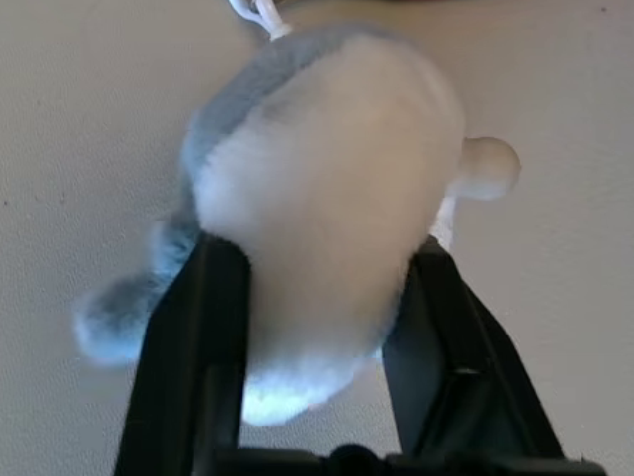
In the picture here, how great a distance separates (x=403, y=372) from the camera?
0.348ft

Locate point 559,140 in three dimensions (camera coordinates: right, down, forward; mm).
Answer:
(76, -31, 182)

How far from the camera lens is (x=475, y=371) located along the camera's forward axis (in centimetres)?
8.7

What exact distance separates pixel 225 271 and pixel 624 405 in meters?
0.128

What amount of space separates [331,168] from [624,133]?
122mm

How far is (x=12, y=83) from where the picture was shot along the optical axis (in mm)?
151

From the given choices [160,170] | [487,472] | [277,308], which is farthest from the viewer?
[160,170]

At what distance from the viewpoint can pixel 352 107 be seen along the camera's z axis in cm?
11.4

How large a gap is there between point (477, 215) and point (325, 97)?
0.078m

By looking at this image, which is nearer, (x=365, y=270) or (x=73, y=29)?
(x=365, y=270)

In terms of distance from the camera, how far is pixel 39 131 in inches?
5.89

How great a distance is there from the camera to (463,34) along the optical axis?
0.184 meters

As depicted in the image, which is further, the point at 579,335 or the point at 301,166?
the point at 579,335

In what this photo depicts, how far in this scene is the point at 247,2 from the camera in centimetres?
16.2

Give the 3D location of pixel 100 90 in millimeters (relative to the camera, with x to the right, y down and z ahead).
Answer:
(-63, -43, 155)

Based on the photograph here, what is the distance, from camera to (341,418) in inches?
6.08

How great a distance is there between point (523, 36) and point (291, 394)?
0.144m

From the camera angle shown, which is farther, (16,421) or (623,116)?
(623,116)

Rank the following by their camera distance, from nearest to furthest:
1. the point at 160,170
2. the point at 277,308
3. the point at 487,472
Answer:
the point at 487,472 < the point at 277,308 < the point at 160,170

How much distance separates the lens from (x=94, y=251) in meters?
0.145

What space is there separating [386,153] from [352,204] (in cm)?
1.4

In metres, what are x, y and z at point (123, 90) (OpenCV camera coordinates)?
(-0.056, -0.043, 0.157)

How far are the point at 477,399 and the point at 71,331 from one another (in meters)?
0.101
